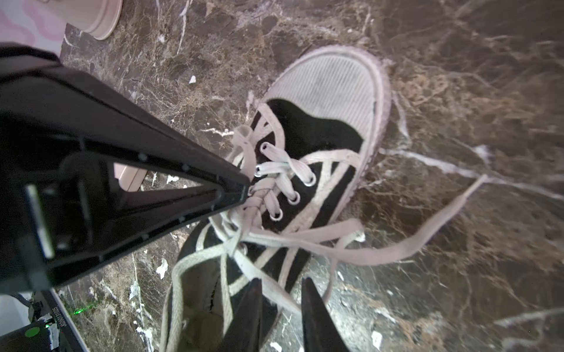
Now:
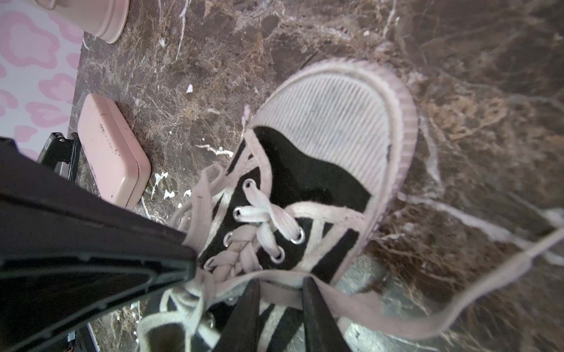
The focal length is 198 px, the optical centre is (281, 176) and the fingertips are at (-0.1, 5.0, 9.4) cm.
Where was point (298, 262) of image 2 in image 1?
[311, 199]
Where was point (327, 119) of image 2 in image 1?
[329, 87]
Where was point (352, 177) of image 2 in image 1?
[349, 126]
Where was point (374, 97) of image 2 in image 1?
[362, 69]
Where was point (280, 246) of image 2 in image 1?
[295, 190]
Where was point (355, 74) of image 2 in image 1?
[348, 54]
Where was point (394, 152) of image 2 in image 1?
[378, 107]
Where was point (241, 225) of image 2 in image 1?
[261, 179]
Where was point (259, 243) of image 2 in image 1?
[279, 188]
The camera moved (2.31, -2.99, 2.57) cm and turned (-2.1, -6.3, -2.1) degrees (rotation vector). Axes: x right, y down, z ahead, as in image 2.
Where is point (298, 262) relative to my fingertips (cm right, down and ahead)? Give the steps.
In image 1: (311, 199)
Lens distortion: small
With the camera's turn undone = (311, 199) rotated by (2.1, 6.3, 2.1) degrees = (333, 194)
Shift in y = 194 - 262 = -68 px
Pixels from centre = 194 - 176 = 18 px
Depth = (focal length * move down - pixels from centre * move ahead) / shift = (198 * (-2.99) - 18 * 2.57) / (-68) = (-592.02 - 46.26) / (-68) = -638.28 / (-68) = 9.4 cm
Right of the camera ~ 0.8 cm
Down from the camera ~ 3.8 cm
Offset = (right, down, depth) - fingertips = (0.8, 3.8, 9.4) - (-0.1, 5.0, 9.4) = (0.9, -1.2, 0.0) cm
Between the fingers? maybe
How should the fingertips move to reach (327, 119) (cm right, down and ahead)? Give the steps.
In image 1: (329, 87)
Lens distortion: small, but non-square pixels can throw off triangulation
Estimated depth ~ 9.1 cm
Right of the camera = (x - centre x) * depth / focal length = (327 - 281) * 9.1 / 198 = 2.1 cm
Down from the camera = (y - centre y) * depth / focal length = (119 - 176) * 9.1 / 198 = -2.6 cm
Offset = (right, down, depth) - fingertips = (2.1, -2.6, 9.1) - (-0.1, 5.0, 9.4) = (2.2, -7.6, -0.3) cm
Between the fingers? no
